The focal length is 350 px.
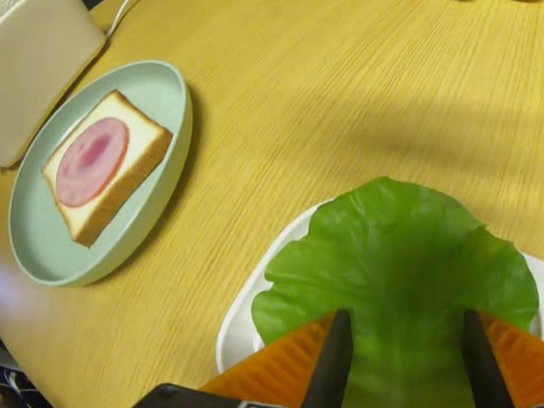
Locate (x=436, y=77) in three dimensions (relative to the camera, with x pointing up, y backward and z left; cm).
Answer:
(10.4, -21.5, -11.0)

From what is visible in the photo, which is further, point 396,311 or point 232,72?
point 232,72

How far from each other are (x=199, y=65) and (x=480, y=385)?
0.35 metres

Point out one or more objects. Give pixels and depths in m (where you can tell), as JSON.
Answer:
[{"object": "bread", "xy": [103, 164]}, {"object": "leafy greens", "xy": [397, 267], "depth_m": 0.148}]

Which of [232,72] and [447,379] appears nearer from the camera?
[447,379]

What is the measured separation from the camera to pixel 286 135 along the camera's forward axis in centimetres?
23.4

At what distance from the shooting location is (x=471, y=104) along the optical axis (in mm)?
195

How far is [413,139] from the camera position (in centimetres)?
19.8

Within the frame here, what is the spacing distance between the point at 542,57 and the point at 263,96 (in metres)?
0.22

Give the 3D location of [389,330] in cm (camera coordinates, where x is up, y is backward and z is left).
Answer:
(-6.4, -13.8, -4.6)

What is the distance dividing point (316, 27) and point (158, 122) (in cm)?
17.0

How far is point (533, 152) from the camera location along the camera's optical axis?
0.16 metres

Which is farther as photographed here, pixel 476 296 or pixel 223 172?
pixel 223 172

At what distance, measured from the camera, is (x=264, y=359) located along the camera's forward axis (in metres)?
0.12

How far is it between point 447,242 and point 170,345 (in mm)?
175

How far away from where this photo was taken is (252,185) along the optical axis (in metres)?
0.23

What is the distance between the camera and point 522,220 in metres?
0.15

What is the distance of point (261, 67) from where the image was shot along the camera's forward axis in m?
0.28
